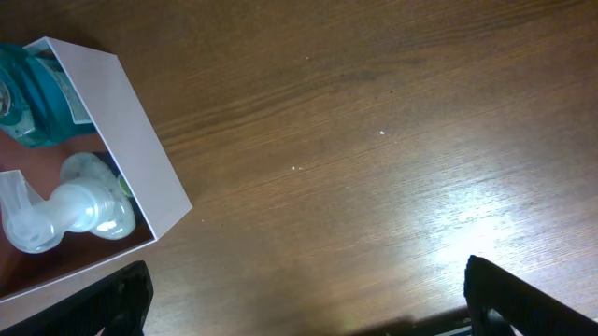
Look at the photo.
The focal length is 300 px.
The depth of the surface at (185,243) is 37.6 centimetres.
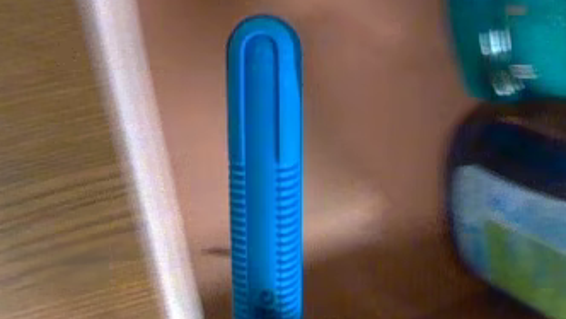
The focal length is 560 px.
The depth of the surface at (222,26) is 21.6 centimetres.
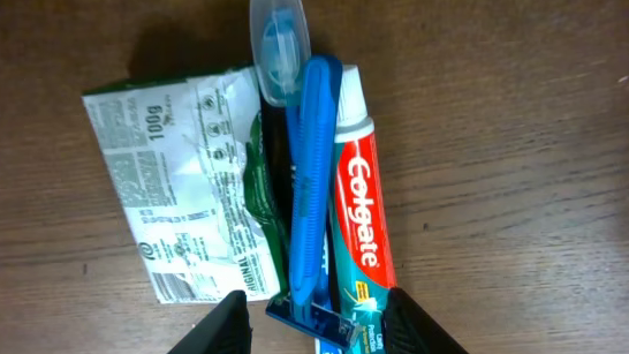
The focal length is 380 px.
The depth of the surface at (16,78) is 15.0 centimetres.
